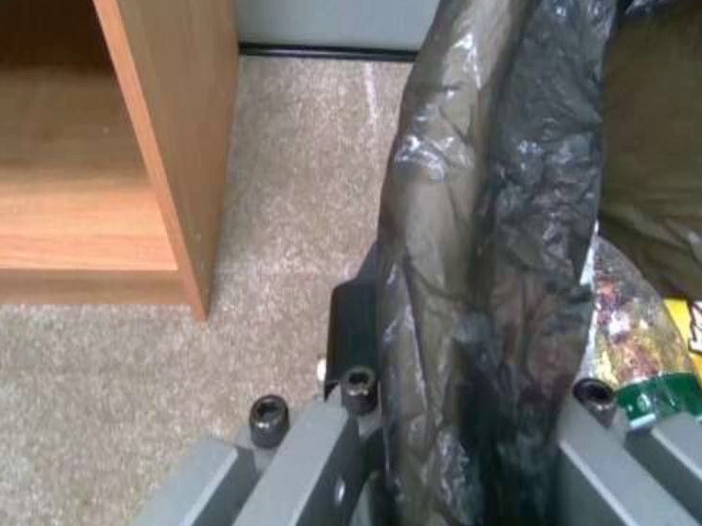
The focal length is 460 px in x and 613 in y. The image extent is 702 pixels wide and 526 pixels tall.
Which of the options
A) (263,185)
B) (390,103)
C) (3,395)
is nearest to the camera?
(3,395)

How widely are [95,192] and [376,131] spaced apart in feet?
1.16

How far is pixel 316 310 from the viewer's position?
20.54 inches

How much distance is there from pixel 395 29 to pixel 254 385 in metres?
0.45

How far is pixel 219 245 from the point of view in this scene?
55.0cm

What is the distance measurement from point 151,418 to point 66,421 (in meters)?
0.08

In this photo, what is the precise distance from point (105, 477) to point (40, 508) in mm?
55

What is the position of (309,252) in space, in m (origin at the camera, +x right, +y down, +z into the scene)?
(-0.049, -0.010, 0.554)

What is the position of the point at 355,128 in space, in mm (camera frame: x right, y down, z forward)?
(7, -142, 647)

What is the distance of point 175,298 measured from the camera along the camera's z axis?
504 mm

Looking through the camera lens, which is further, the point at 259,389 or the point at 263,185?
the point at 263,185

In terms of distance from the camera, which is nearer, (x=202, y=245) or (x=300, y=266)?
(x=202, y=245)

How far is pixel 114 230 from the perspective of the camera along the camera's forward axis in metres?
0.46

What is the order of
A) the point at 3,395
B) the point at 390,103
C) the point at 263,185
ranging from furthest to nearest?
1. the point at 390,103
2. the point at 263,185
3. the point at 3,395

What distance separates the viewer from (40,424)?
1.474 feet

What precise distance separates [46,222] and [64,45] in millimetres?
212

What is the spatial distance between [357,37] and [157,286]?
40.7cm

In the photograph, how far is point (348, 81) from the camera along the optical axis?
0.69 metres

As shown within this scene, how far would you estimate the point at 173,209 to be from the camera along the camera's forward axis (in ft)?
1.27

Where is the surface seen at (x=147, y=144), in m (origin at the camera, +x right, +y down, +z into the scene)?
(-0.147, -0.065, 0.337)

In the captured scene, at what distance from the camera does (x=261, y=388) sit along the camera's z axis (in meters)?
0.48

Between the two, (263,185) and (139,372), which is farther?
(263,185)

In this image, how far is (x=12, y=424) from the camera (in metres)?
0.45
